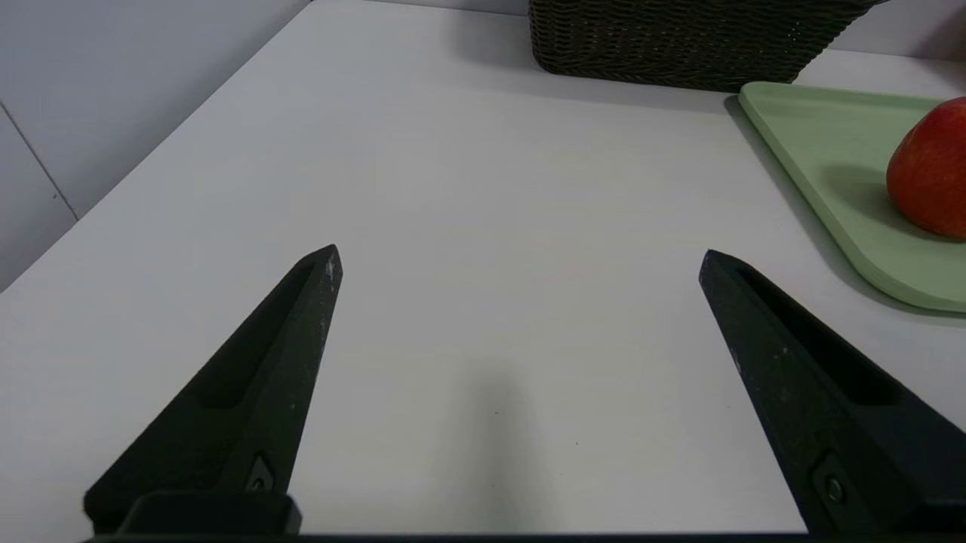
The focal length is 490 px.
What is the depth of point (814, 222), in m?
0.301
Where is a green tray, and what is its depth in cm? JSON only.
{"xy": [833, 130], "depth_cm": 38.7}
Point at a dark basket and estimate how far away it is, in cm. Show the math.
Pixel: (699, 44)
Opposite edges: (532, 46), (826, 46)
Span in pixels = 826 - 532 = 294 px
Physical span ≈ 24.3 cm
Distance = focal length * physical span / span in pixels = 490 * 24.3 / 294 = 40.5 cm
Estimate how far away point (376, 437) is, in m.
0.183
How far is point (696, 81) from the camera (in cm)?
43.4
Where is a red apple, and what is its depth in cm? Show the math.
Pixel: (927, 164)
Opposite edges: (926, 115), (926, 229)
Span in pixels = 229 - 115 = 114 px
Physical span ≈ 6.8 cm
Distance = focal length * physical span / span in pixels = 490 * 6.8 / 114 = 29.2 cm
